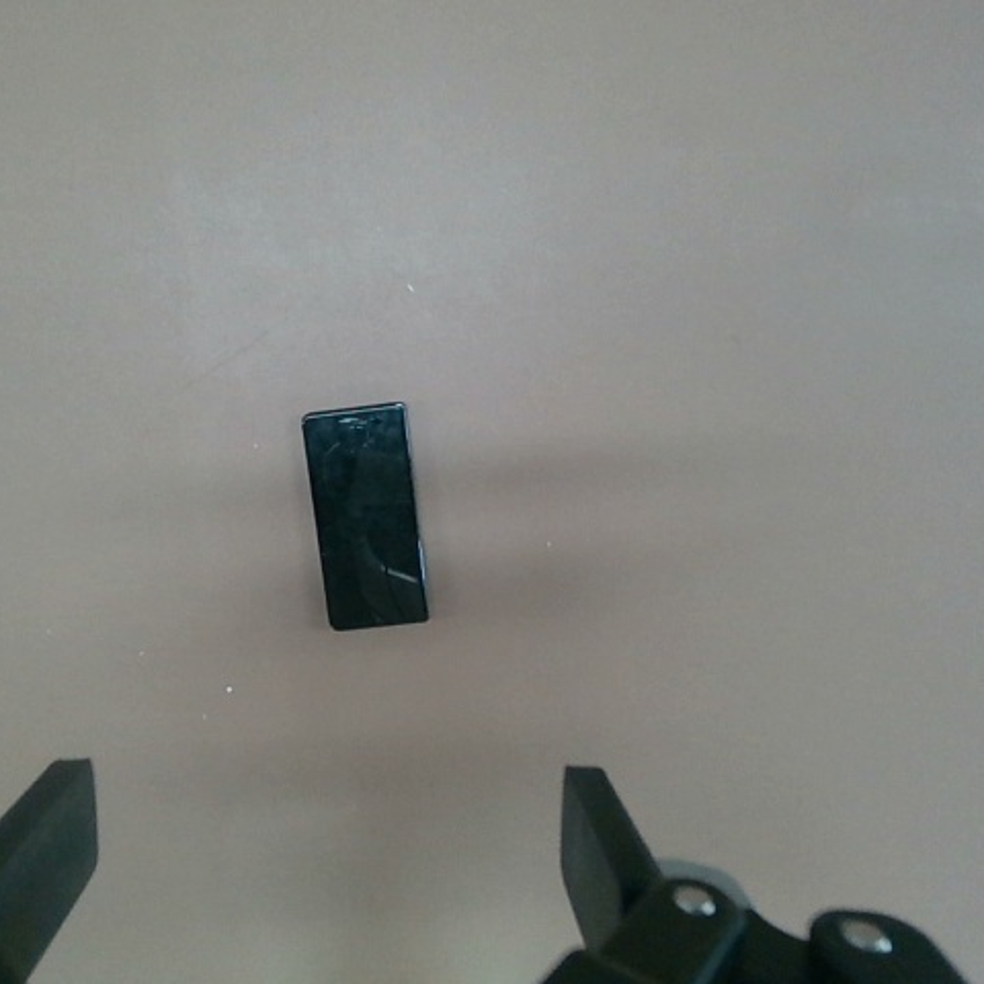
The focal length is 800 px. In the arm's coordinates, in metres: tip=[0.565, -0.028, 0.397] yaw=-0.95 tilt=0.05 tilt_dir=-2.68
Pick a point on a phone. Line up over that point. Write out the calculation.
Phone: at (363, 515)
Spot straight below the gripper: (371, 490)
Offset right in the picture ≈ -0.006 m
Offset up in the picture ≈ -0.018 m
Picture right, in the arm's axes = (cos(yaw), sin(yaw)) = (cos(-0.95), sin(-0.95)) = (0.582, -0.813)
Picture up, in the arm's axes = (-sin(yaw), cos(yaw)) = (0.813, 0.582)
Move = offset right × picture right + offset up × picture up = -0.006 × (0.582, -0.813) + (-0.018) × (0.813, 0.582) = (-0.018, -0.006) m
Goal = tip + move = (0.565, -0.028) + (-0.018, -0.006) = (0.547, -0.034) m
Length of the move = √((-0.018)² + (-0.006)²) = 0.019 m
Lined up before moving (within 0.02 m)? 0.019 < 0.02, so yes
